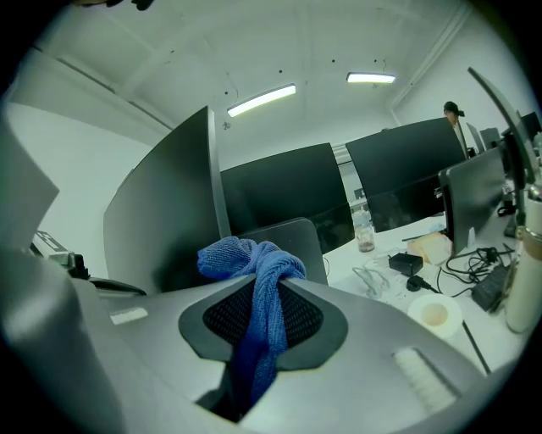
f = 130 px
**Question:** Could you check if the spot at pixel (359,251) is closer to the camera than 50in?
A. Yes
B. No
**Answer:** A.

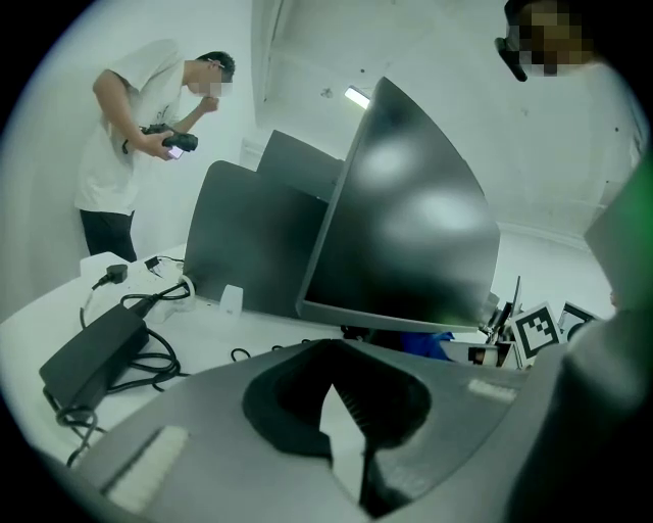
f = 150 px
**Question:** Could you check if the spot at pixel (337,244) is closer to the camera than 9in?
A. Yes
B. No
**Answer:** A.

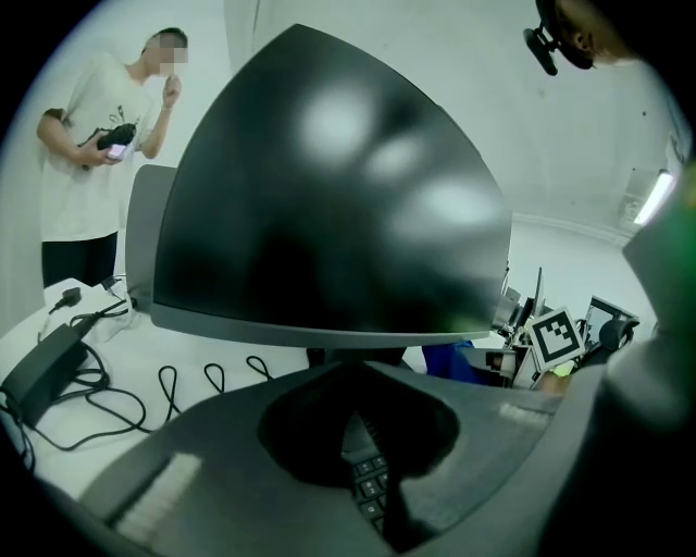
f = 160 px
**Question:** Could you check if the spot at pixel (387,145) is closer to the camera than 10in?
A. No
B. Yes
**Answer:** B.

